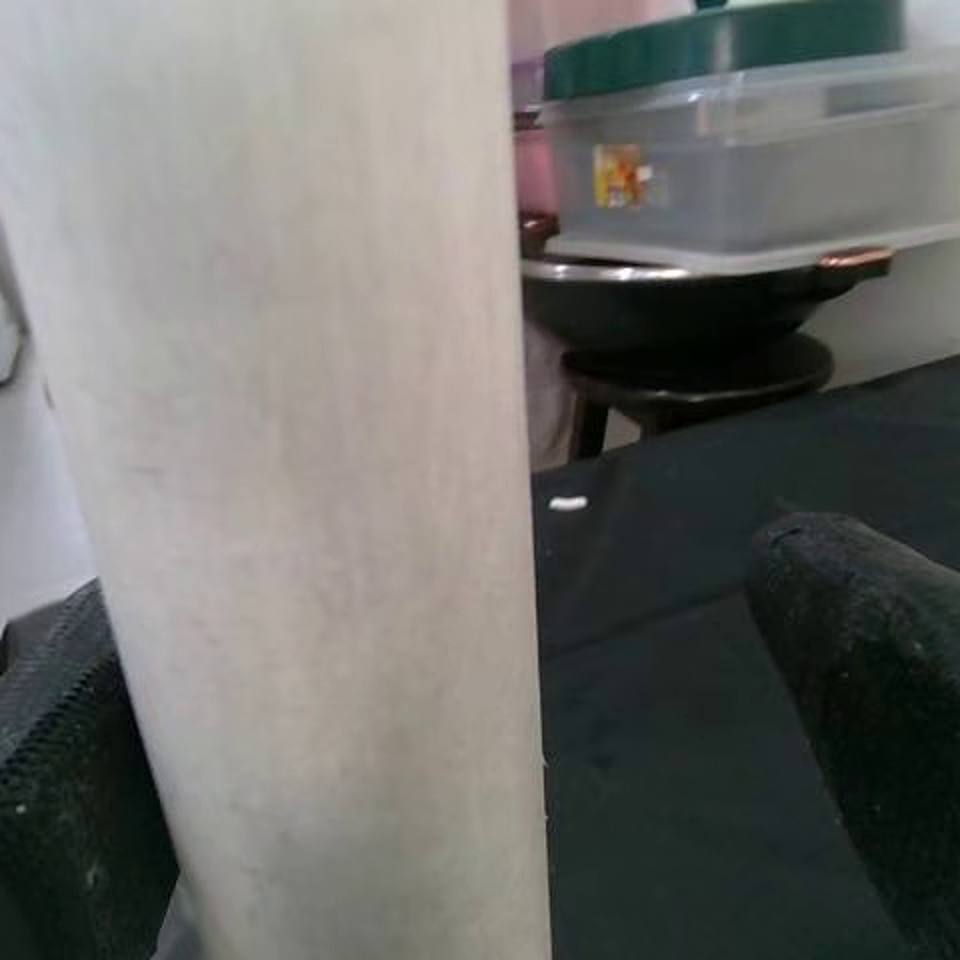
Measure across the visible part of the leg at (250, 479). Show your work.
Physical span ≈ 3.3 cm
Edges: (76, 488), (526, 466)
Apparent span = √((526 - 76)² + (488 - 466)²) = 451 px
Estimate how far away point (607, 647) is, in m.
0.388
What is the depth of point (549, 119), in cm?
81.2
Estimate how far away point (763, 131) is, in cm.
63.8
